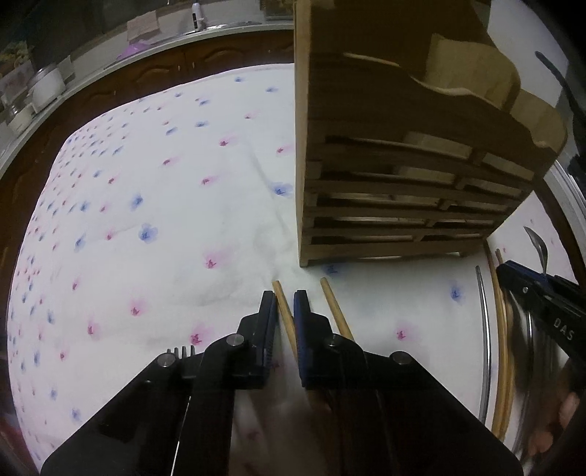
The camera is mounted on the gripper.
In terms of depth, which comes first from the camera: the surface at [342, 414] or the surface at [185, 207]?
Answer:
surface at [342, 414]
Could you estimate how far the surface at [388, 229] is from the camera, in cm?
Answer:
10.5
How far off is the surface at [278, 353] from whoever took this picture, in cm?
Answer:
10.9
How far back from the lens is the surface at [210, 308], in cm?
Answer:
12.2
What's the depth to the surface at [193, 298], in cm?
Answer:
12.5
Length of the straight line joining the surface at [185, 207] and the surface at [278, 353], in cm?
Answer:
12.1
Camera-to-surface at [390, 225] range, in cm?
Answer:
10.5
